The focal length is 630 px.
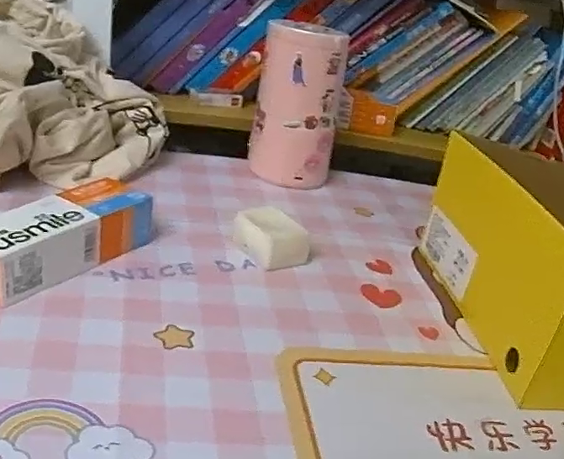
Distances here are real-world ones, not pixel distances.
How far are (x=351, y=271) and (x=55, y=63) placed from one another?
12.97 inches

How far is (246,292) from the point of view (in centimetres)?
45.7

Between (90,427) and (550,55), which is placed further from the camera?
(550,55)

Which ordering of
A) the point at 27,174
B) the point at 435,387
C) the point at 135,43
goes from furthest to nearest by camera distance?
the point at 135,43
the point at 27,174
the point at 435,387

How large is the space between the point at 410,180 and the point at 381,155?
0.053m

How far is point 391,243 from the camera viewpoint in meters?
0.584

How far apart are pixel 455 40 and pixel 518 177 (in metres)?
0.294

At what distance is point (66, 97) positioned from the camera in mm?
561

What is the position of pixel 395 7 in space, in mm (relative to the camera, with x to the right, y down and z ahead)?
(151, -279, 749)

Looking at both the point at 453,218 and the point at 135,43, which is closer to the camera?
the point at 453,218

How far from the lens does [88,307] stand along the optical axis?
0.402 m

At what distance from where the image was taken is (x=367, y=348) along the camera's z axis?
426 mm

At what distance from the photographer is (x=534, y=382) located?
1.287ft

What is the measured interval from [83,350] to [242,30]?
0.490 m

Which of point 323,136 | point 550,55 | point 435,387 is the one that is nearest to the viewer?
point 435,387

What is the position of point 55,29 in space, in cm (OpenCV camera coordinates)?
(-21.7, -21.2, 59.0)

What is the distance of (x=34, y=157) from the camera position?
55.2 cm

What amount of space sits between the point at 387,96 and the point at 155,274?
46.0cm

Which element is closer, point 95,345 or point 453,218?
point 95,345

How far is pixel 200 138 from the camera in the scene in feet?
2.375

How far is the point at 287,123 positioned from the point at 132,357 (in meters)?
0.332

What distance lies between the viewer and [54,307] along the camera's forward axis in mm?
394

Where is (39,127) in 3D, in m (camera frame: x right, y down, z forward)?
(-0.214, -0.099, 0.538)
